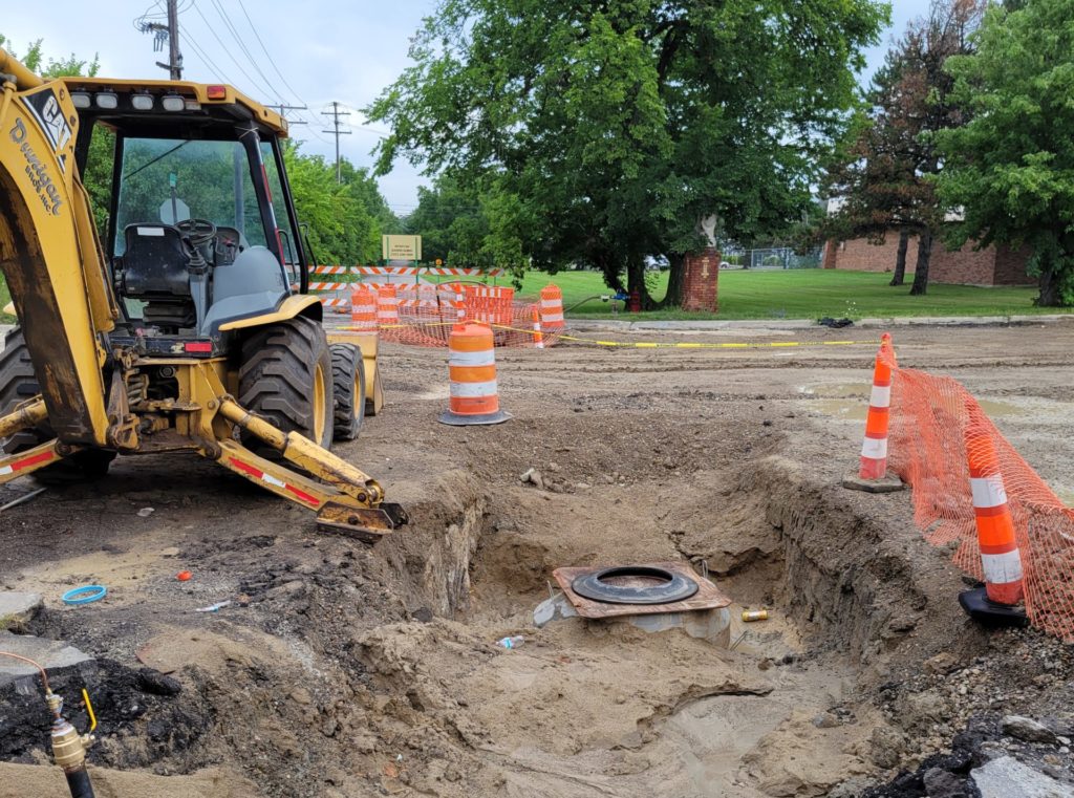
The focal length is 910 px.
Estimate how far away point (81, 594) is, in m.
4.75
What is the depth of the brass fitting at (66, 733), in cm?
253.9
